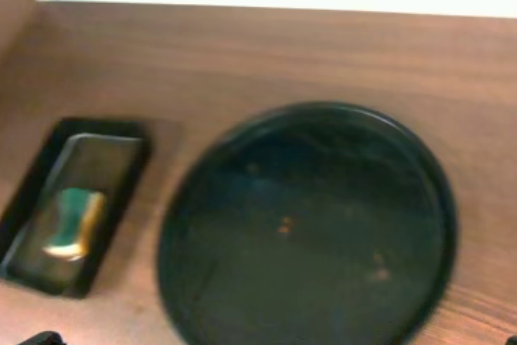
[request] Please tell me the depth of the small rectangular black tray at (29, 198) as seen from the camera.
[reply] 70 cm.
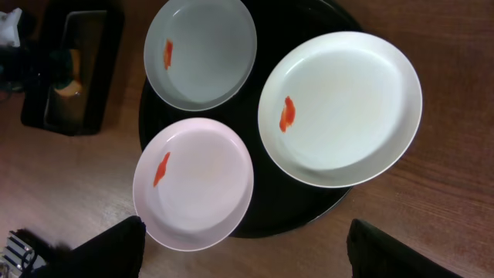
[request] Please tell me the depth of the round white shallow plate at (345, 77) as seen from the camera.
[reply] 32 cm.
